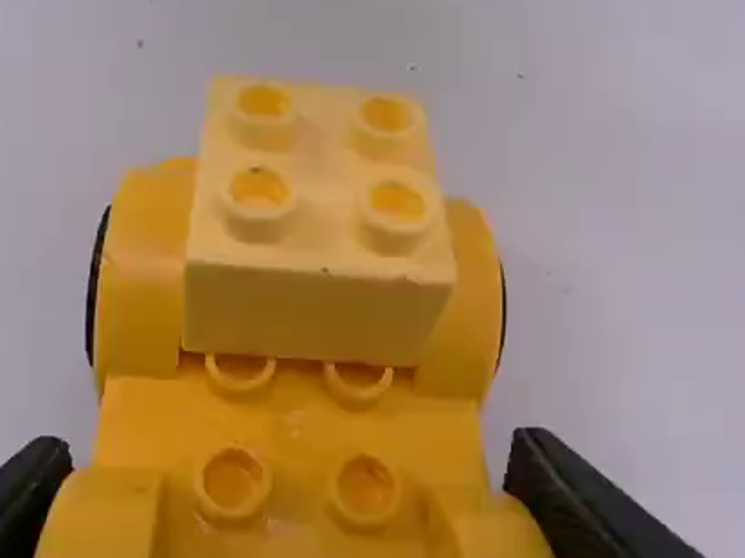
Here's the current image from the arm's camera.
Question: the yellow block at x=317, y=260 how wide
In centimetres, please. A rough figure will do. Write numbers in words.
Answer: three centimetres

Question: What's the z-distance of the yellow block at x=317, y=260 from the camera, in centimetres? A rough figure will do. Write numbers in words.
Answer: eight centimetres

